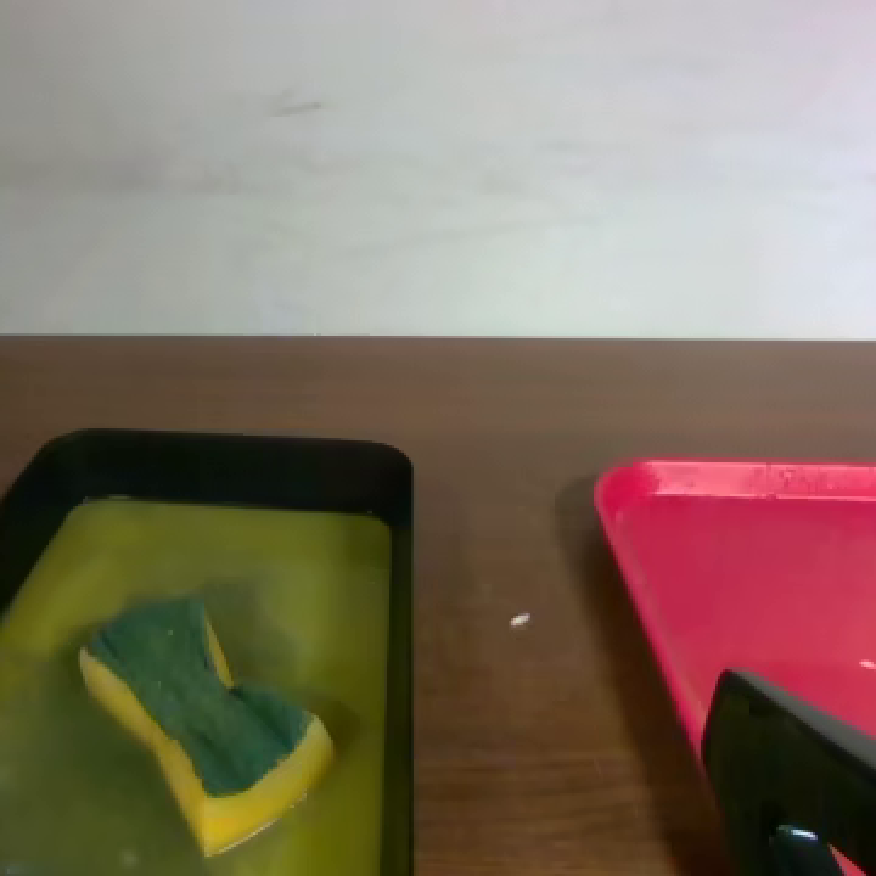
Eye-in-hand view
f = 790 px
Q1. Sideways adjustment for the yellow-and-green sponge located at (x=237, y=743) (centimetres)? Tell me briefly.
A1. About 2.7 centimeters to the left, I think.

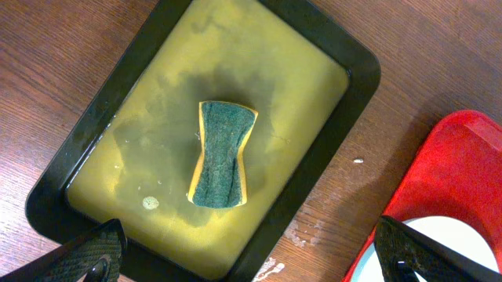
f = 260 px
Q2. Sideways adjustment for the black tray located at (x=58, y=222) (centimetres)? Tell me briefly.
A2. About 15.6 centimeters to the left, I think.

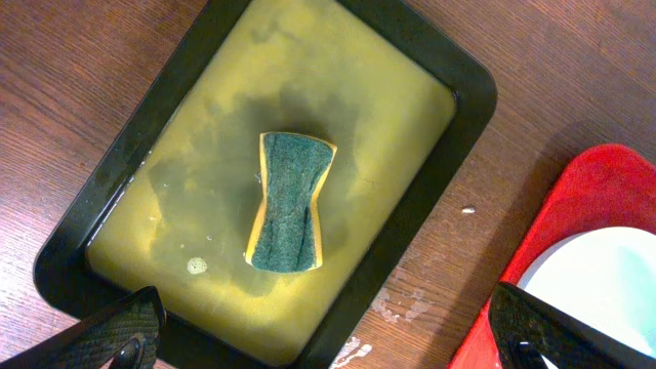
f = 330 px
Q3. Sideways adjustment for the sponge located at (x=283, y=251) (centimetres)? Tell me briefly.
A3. About 2.9 centimeters to the left, I think.

